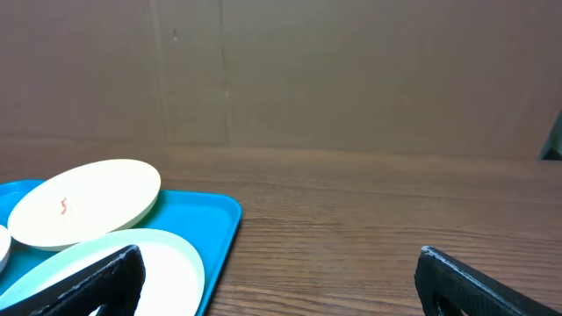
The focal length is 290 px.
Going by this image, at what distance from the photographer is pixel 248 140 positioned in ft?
2.080

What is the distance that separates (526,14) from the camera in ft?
1.549

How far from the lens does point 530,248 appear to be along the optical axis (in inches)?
13.64

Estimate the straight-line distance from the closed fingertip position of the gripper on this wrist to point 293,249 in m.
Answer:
0.266

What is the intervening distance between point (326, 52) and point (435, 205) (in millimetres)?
329

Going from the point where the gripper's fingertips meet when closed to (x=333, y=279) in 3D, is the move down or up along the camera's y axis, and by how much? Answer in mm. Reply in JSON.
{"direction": "down", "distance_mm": 99}

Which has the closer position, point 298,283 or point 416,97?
point 298,283

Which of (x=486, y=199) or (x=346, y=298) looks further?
(x=486, y=199)

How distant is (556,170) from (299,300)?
22.18 inches

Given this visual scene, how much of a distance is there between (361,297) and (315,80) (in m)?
0.402

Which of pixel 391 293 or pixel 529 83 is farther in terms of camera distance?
pixel 529 83

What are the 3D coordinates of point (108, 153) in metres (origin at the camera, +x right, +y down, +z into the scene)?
(-0.365, -0.008, 0.607)

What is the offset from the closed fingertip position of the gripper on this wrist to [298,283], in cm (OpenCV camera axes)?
(2.1, 10.1, 20.8)

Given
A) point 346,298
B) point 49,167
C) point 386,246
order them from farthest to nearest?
point 49,167 > point 386,246 > point 346,298

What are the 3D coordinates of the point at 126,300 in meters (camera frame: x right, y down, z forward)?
(-0.046, 0.043, 0.085)

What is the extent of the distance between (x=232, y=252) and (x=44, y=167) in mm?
457

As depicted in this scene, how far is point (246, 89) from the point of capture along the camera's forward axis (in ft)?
1.927

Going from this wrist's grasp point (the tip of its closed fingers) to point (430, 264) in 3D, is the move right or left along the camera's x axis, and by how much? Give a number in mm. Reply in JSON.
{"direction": "right", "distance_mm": 46}

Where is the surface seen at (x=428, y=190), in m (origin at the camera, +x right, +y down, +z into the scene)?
(0.249, 0.055, 0.469)

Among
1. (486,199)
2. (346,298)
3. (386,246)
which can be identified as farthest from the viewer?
(486,199)

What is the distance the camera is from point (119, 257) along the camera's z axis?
0.270 feet

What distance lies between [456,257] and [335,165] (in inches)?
10.20

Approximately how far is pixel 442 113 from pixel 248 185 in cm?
40.2

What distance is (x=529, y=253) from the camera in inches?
13.41

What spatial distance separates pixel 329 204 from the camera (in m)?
0.432

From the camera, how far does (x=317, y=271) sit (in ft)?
1.046

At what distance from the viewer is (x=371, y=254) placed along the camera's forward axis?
0.342 m
